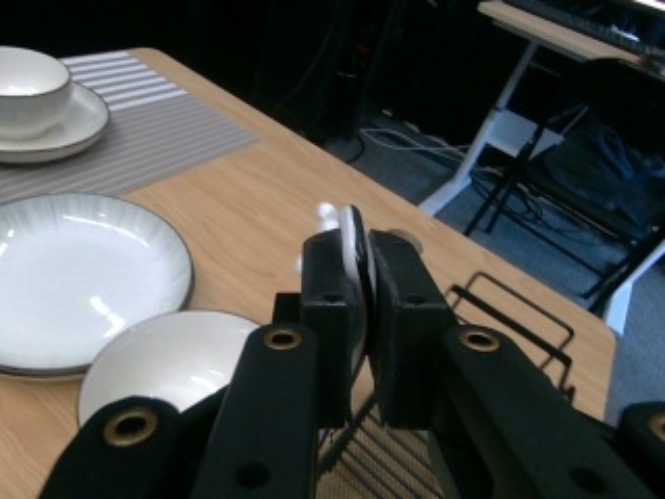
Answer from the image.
### in the picture how much farther away the surface at (129, 144) is than the surface at (568, 377)
(A) 0.08 meters
(B) 0.04 meters
(A)

### 2.7 meters — is the surface at (584, 211) closer than that to the camera?
(A) No
(B) Yes
(B)

### distance from camera to the surface at (431, 136)?
(A) 4.65 meters
(B) 1.14 meters
(C) 9.41 meters
(D) 2.30 meters
(D)

